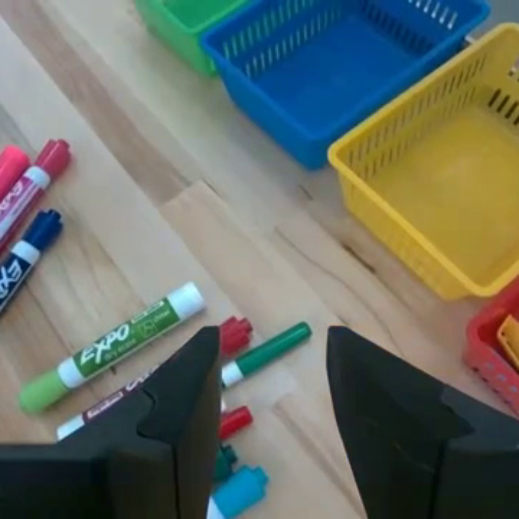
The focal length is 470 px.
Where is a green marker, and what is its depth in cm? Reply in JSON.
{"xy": [113, 349], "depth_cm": 26.9}
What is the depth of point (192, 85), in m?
0.363
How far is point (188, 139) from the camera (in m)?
0.343
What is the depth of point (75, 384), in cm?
26.7
